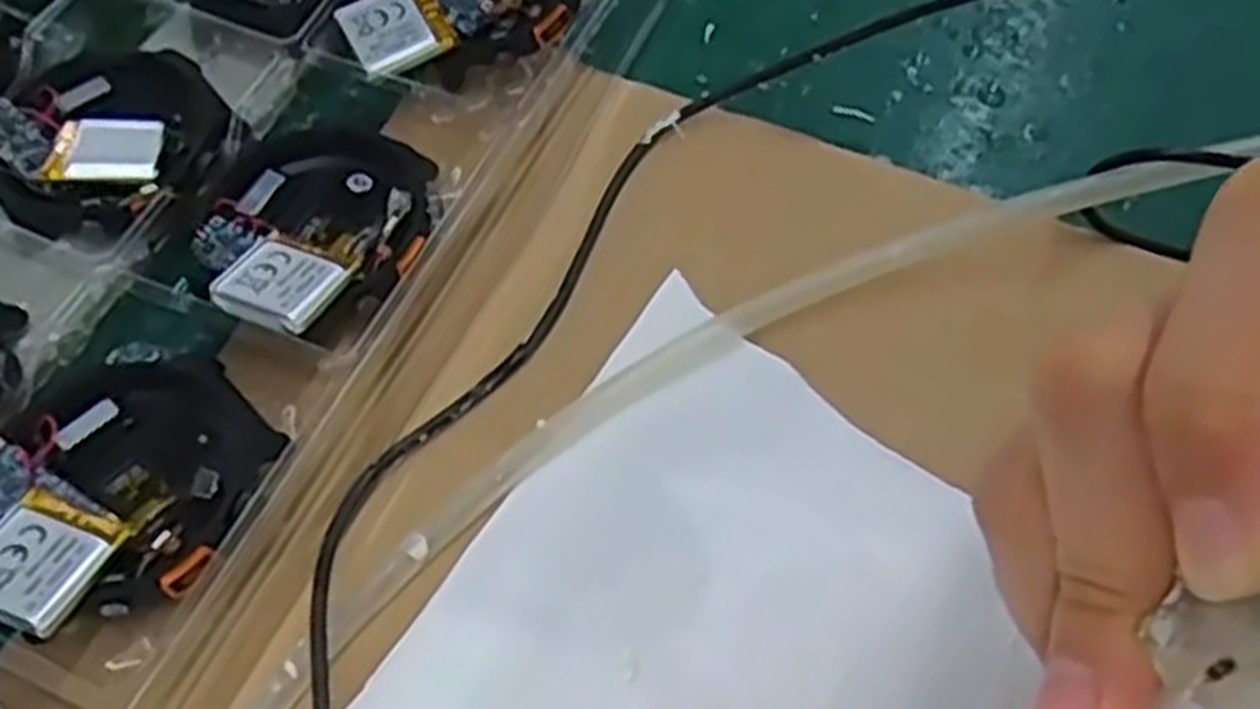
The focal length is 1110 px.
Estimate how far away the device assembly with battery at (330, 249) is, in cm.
23.7
